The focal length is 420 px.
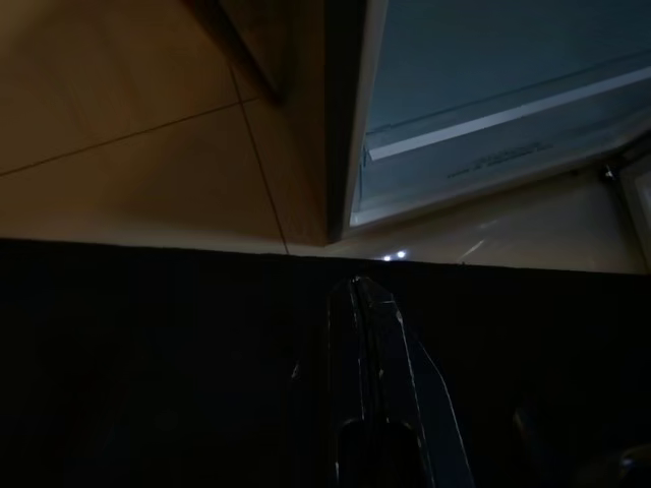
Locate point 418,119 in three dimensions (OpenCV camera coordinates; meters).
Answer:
(0.091, -0.129, 0.439)

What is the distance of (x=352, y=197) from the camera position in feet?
1.670

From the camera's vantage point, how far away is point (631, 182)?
0.689 metres

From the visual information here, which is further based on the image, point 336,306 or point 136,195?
point 136,195

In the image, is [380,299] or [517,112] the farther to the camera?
[517,112]

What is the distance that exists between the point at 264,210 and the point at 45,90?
515 mm

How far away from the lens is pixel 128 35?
0.833m

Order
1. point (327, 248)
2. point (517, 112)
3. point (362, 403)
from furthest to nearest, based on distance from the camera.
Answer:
point (327, 248) > point (517, 112) > point (362, 403)

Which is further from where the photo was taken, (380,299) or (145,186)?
(145,186)

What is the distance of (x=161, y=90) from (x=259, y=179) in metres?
0.275

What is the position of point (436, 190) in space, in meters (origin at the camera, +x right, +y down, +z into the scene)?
(0.157, -0.077, 0.627)

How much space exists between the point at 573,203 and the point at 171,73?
0.794 m

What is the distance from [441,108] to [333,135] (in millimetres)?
162

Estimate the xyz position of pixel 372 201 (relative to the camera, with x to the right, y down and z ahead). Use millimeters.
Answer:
(59, -58, 607)

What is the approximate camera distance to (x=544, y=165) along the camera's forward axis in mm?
642

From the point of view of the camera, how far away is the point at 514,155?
23.51 inches

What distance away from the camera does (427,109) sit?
44.2cm

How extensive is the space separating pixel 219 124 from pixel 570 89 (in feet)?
1.926

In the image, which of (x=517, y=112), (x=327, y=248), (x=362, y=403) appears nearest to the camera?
(x=362, y=403)

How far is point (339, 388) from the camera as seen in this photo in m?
0.072

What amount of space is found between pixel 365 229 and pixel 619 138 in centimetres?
41.7

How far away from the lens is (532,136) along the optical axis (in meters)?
0.547

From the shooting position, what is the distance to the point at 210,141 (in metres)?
0.786
